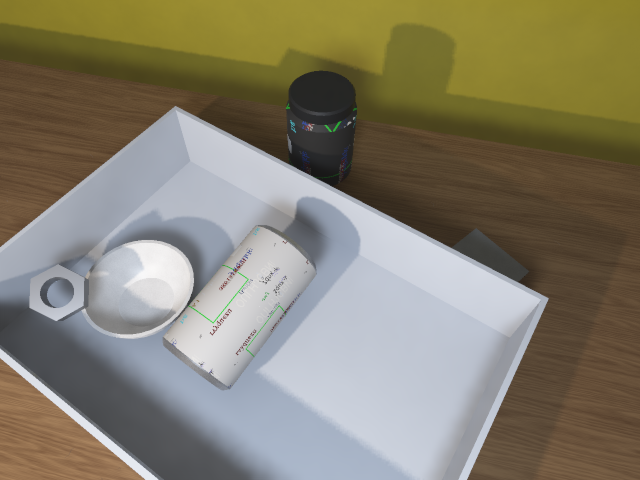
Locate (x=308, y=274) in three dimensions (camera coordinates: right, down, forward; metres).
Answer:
(-0.009, 0.028, 0.400)

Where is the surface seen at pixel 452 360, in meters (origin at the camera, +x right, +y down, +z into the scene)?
(0.113, 0.103, 0.424)

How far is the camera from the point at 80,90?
61.5cm

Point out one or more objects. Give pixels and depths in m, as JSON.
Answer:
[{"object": "nut", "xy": [42, 287], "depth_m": 0.390}, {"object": "jar", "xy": [321, 125], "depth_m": 0.460}]

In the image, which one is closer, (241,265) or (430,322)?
(241,265)

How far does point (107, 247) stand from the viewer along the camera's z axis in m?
0.483

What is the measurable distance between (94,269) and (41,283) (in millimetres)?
50

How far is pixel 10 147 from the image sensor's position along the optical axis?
0.559 meters

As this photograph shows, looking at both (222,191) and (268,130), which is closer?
(222,191)

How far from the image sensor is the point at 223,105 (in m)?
0.604

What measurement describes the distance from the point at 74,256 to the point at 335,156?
10.43 inches

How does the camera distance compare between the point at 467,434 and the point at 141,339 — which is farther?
the point at 141,339

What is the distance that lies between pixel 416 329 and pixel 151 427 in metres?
0.233

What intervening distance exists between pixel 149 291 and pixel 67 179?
7.12 inches

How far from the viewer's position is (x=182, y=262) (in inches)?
17.46

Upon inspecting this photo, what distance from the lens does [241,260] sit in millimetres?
386

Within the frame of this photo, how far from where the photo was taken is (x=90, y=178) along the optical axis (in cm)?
43.8

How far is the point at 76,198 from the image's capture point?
434mm
